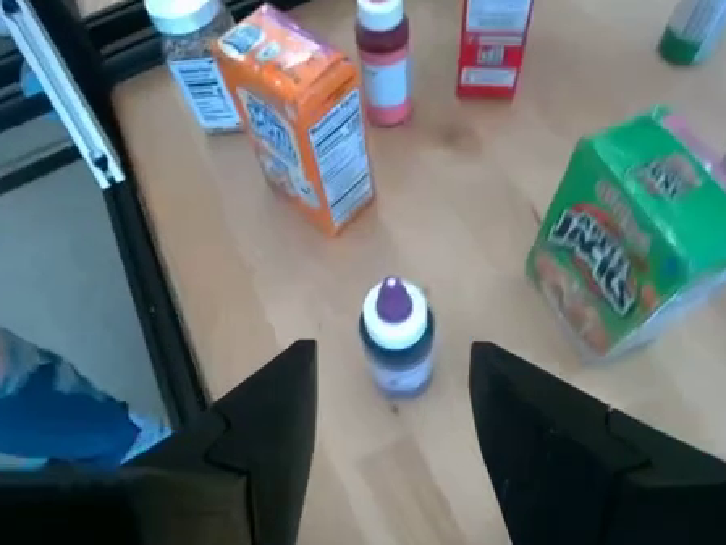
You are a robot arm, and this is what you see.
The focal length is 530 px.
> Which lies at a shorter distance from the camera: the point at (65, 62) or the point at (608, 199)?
The point at (608, 199).
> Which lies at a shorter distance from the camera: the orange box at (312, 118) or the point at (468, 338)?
The orange box at (312, 118).
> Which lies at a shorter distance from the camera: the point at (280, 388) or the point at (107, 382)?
The point at (280, 388).
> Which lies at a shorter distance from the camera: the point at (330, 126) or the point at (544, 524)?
The point at (544, 524).
